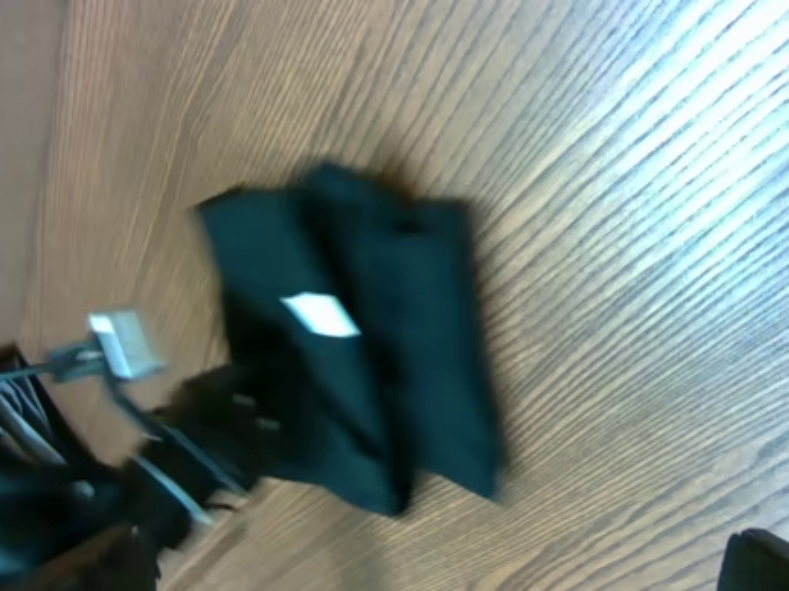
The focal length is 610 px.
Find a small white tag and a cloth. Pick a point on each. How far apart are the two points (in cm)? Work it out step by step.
Small white tag: pixel (319, 311), depth: about 36.8 cm
Cloth: pixel (343, 260), depth: about 36.4 cm
Offset across the image: about 3.4 cm
Depth offset = 36.8 - 36.4 = 0.4 cm
Total distance = sqrt(offset across the image^2 + depth offset^2) = sqrt(3.4^2 + 0.4^2) = 3.4 cm
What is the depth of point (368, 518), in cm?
46.9
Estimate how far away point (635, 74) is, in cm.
25.3
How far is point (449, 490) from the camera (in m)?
0.405
